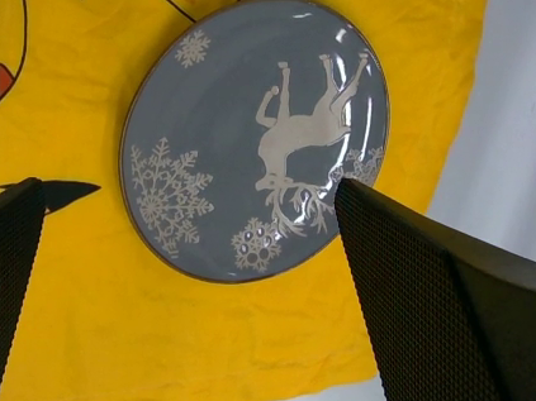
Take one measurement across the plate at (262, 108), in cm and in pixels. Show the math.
Actual size: about 20.9 cm
Edge pixels: (168, 263), (338, 14)
Apparent size = sqrt((338 - 168)^2 + (263 - 14)^2) = 301 px
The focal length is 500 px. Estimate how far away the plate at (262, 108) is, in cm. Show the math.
Distance = focal length * actual size / apparent size = 500 * 20.9 / 301 = 34.7 cm
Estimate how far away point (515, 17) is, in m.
0.430
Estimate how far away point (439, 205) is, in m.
0.462
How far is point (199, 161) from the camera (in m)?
0.347
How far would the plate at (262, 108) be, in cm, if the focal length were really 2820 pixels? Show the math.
Distance = focal length * actual size / apparent size = 2820 * 20.9 / 301 = 195.8 cm
